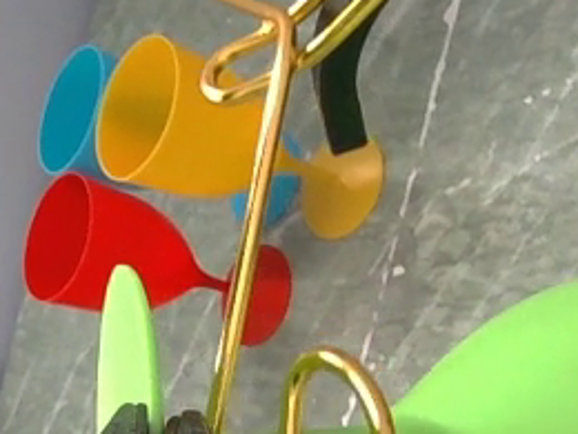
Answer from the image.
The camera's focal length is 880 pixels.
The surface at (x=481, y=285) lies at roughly 19.5 in from the camera.
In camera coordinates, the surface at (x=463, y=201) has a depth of 20.5 in.
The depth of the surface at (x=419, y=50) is 22.8 in.
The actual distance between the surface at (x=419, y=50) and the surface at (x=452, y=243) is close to 5.3 in.
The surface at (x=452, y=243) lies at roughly 20.3 in from the camera.
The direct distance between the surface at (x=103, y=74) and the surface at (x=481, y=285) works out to 10.1 in.
